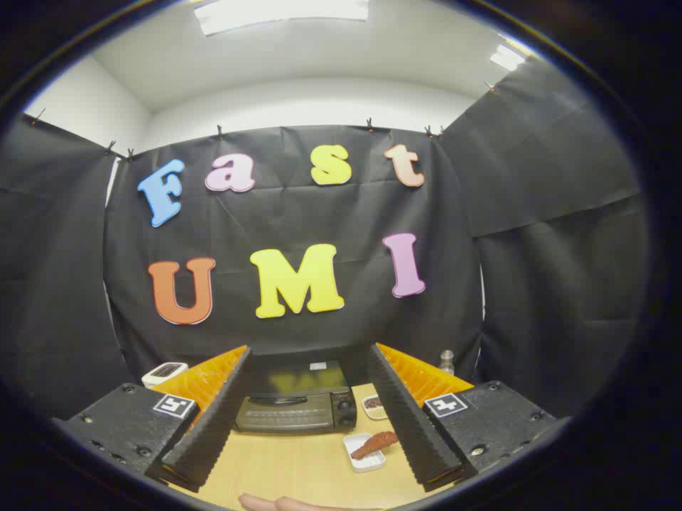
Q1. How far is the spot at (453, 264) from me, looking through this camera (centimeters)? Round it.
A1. 104 cm.

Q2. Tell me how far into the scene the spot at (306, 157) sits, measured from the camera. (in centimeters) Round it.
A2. 101 cm.

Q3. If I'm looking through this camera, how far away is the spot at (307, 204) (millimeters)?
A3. 967 mm.

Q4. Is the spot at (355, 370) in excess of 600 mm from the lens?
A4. Yes.

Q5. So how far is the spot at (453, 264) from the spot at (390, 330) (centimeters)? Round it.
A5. 48 cm.

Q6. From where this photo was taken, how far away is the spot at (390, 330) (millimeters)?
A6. 915 mm.

